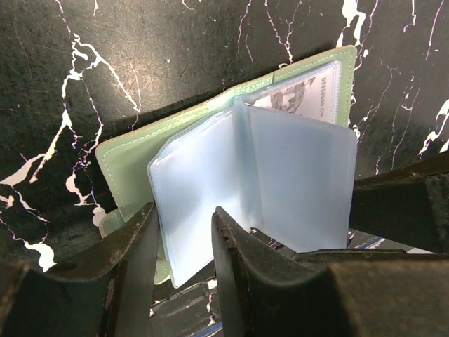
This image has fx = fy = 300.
**need to line the fingers up with the pale credit card seen at <306, 98>, which way, left or right?
1) left
2) right**
2

**Please say distance from gripper finger tip until the card holder seen at <260, 161>.
1) 51 millimeters
2) 29 millimeters**
1

**Teleop check — nudging the hand 80 millimeters forward, would it still be short of the pale credit card seen at <306, 98>?
1) Yes
2) No**
2

